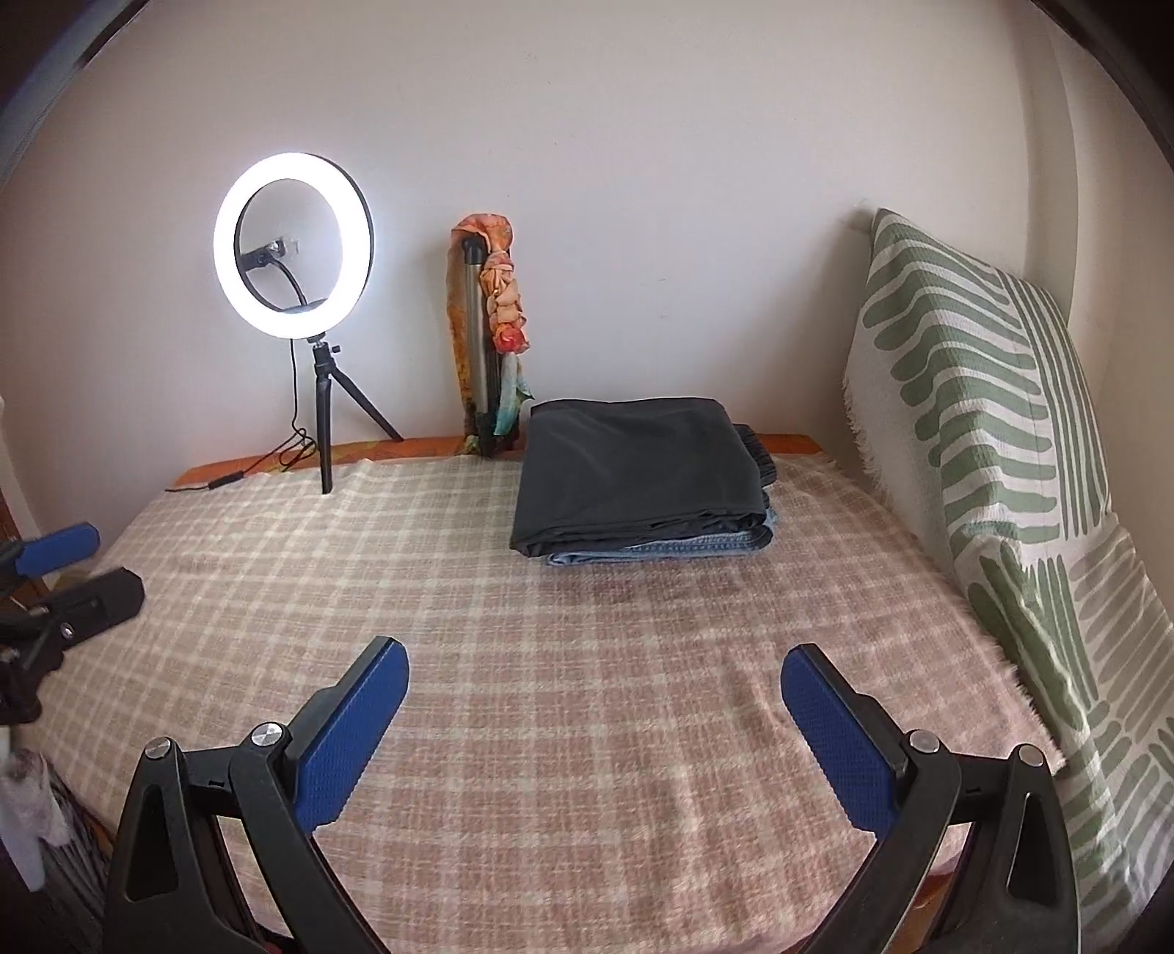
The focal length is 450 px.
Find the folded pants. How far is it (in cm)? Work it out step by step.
Location: (634, 470)
Endpoints: (521, 478), (772, 474)
Span in pixels = √((772 - 521)² + (478 - 474)²) = 251 px
Actual span ≈ 24.7 cm
Depth = focal length · actual span / span in pixels = 450 · 24.7 / 251 = 44.3 cm
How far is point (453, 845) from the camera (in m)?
0.204
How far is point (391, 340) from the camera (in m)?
0.583
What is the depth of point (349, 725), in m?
0.074
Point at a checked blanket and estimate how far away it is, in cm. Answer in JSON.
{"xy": [588, 661], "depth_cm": 33.2}
